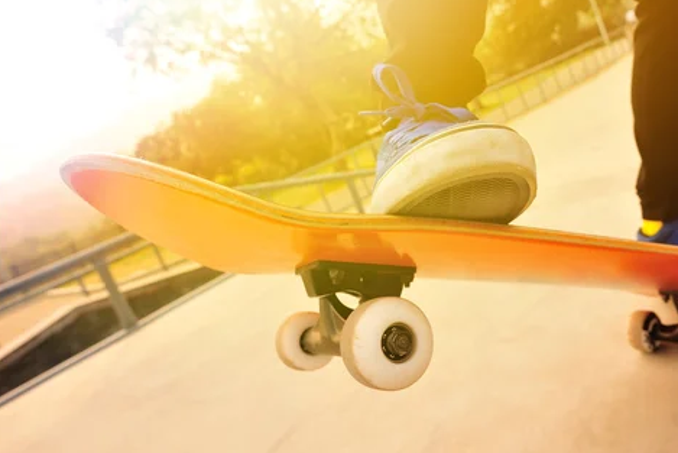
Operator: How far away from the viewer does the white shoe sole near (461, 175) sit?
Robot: 0.560 m
